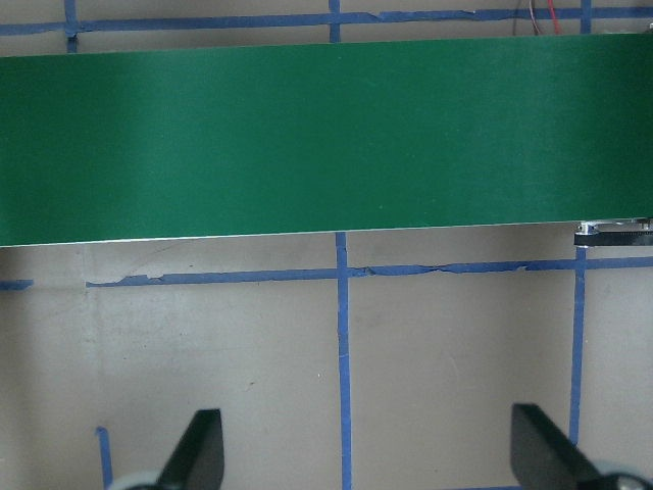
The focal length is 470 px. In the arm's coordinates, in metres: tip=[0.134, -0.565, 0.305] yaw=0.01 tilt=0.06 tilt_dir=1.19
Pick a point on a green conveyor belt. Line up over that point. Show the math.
Green conveyor belt: pixel (524, 130)
Spot straight below the gripper: (334, 286)
Gap right in the image ~ 0.157 m
Gap up in the image ~ 0.135 m
Image right, in the arm's axes = (cos(yaw), sin(yaw)) = (cos(0.01), sin(0.01)) = (1.000, 0.010)
Image up, in the arm's axes = (-sin(yaw), cos(yaw)) = (-0.010, 1.000)
Move = gap right * image right + gap up * image up = 0.157 * (1.000, 0.010) + 0.135 * (-0.010, 1.000) = (0.156, 0.137) m
New position = tip + move = (0.134, -0.565) + (0.156, 0.137) = (0.290, -0.428) m
Length of the move = sqrt(0.156**2 + 0.137**2) = 0.208 m
Lined up before the move (within 0.02 m)? 0.208 >= 0.02, so no
